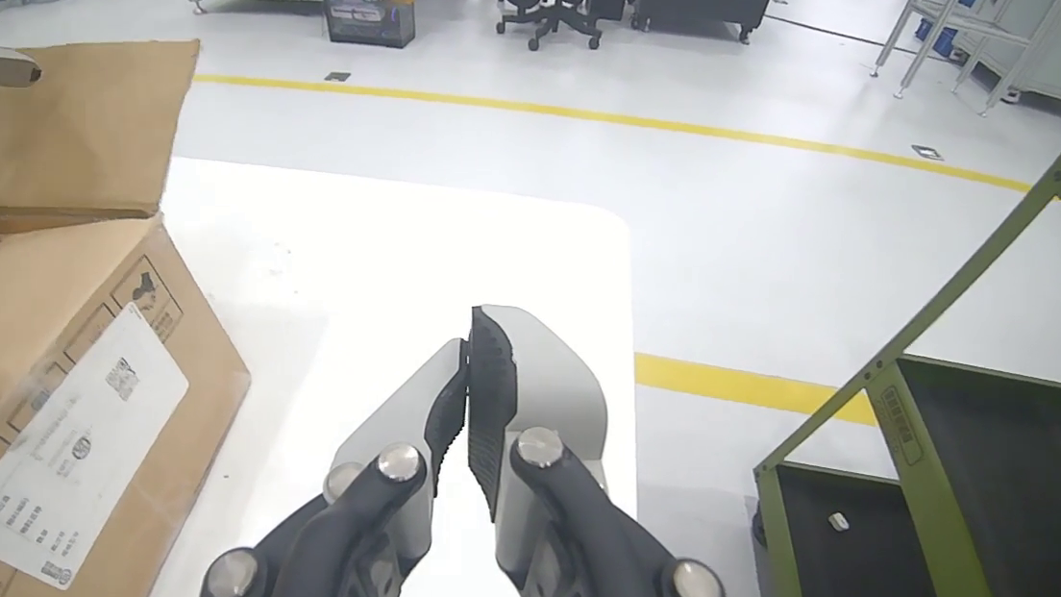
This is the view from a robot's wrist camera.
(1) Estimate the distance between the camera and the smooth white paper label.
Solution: Approx. 225 millimetres.
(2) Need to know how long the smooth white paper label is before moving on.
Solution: Approx. 133 millimetres.
